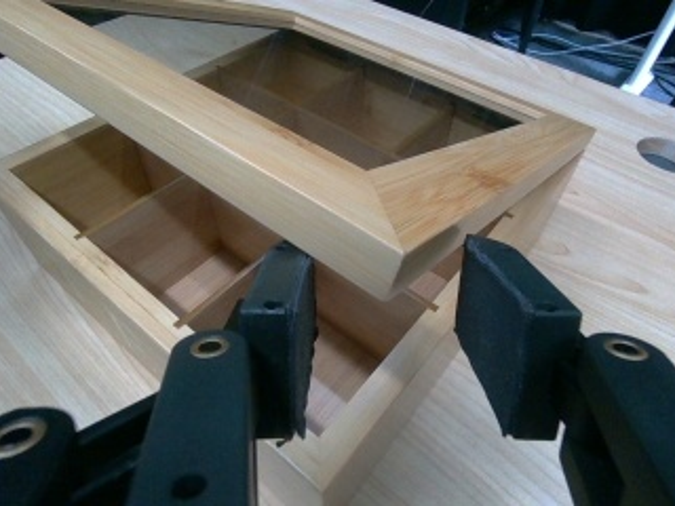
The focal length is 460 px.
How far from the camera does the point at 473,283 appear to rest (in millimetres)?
91

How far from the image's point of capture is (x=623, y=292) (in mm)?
283

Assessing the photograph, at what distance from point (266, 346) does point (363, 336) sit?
6.72 inches

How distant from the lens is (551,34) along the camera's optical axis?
1.899 m

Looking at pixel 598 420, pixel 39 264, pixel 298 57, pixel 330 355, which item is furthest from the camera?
pixel 298 57

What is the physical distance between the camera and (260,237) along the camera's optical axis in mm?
250

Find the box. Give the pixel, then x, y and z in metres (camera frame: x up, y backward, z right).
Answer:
[148, 237], at (0.008, -0.232, -0.095)

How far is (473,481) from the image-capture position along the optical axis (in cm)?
20.9

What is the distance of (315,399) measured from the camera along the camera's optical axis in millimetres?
228

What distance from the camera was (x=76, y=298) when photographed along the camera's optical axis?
255 millimetres

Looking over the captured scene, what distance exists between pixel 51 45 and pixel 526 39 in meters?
1.726

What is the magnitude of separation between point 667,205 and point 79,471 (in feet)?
1.313

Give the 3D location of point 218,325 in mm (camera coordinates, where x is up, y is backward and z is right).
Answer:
(-30, -190, -49)

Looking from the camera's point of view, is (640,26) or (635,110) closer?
(635,110)

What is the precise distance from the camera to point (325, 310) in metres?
0.249

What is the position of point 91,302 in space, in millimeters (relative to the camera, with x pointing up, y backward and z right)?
(-24, -226, -121)

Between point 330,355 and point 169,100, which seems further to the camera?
point 330,355

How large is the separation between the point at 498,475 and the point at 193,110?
202 millimetres
